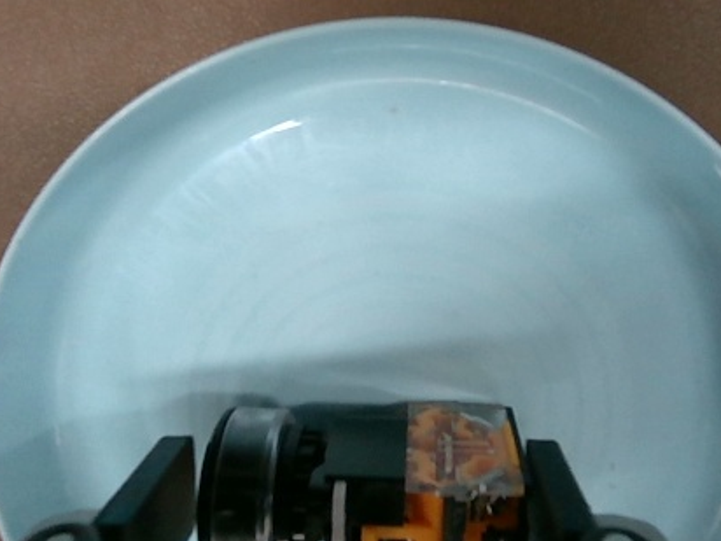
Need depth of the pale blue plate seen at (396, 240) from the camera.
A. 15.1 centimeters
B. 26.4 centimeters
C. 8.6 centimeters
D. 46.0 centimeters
A
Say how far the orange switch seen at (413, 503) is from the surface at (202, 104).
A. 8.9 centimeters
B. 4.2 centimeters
A
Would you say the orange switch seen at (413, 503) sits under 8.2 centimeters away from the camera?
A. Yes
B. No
B
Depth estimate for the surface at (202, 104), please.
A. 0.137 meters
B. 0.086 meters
A
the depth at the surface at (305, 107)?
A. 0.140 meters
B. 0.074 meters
A
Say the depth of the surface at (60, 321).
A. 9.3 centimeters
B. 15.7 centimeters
B
